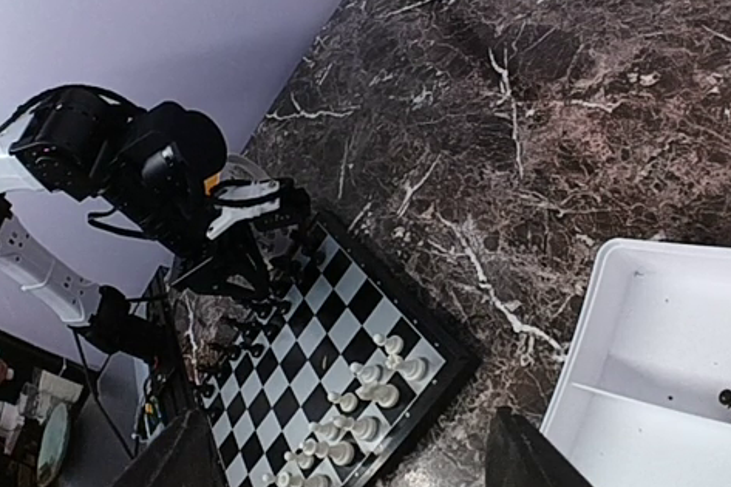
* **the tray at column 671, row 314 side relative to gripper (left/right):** right
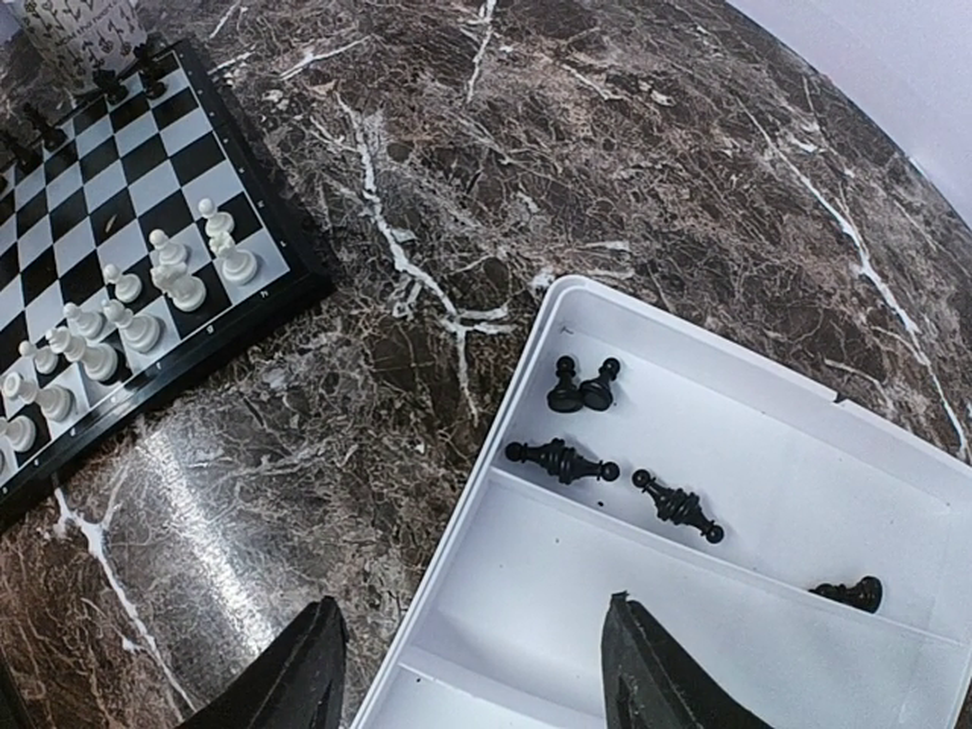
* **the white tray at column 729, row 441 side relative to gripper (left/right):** right
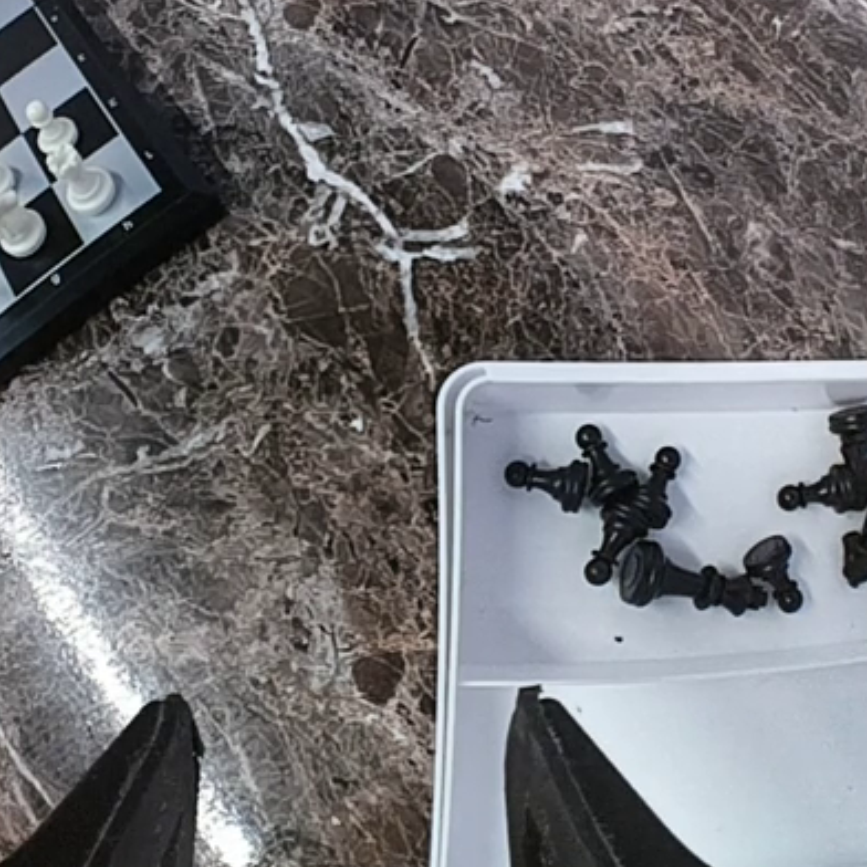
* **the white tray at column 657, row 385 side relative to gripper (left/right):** right
